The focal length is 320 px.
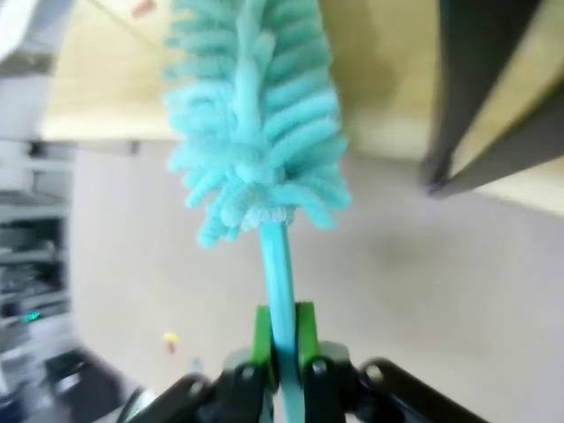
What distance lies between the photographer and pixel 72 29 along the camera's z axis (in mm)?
280

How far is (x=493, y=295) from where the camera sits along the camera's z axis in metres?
0.272

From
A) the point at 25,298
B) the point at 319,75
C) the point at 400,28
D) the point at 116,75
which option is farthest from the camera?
the point at 25,298

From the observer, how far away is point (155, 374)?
48.2cm

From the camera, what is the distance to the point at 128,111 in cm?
23.4

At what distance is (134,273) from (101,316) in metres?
0.161

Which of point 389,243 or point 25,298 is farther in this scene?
point 25,298

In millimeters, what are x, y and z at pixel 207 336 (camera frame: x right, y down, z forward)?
(-105, 176, 423)

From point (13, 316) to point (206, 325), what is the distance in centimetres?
199.6

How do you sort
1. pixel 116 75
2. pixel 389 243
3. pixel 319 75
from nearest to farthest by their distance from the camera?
pixel 319 75, pixel 116 75, pixel 389 243

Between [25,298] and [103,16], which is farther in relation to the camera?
[25,298]

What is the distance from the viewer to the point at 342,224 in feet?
1.102

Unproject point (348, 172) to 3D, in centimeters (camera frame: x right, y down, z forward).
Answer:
(6.9, -4.1, 33.0)

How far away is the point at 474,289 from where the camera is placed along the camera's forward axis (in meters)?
0.281

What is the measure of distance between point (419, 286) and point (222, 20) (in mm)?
299

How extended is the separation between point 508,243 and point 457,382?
0.537ft

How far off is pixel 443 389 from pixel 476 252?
16.2 centimetres

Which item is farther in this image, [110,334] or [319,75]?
[110,334]

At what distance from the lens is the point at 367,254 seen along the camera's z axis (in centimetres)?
32.7

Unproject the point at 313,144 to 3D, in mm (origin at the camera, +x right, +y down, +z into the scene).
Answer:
(10, -22, 103)

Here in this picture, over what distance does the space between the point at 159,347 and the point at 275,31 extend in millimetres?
507

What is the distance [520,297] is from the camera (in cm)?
25.9

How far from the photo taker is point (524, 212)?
0.256m
